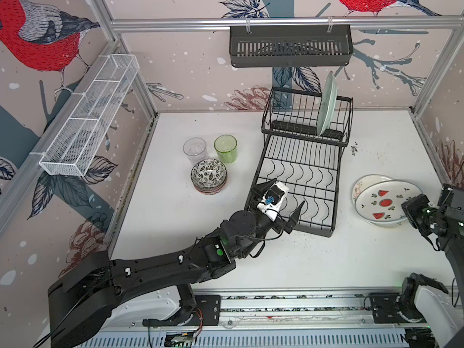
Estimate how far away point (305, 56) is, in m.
1.071
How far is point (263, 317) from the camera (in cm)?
73.7
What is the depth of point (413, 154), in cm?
108.9
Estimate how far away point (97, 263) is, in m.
0.450
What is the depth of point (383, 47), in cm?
105.2
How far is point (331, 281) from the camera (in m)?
0.809
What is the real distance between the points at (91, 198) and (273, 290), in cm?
62.7
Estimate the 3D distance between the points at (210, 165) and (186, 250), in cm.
43.7
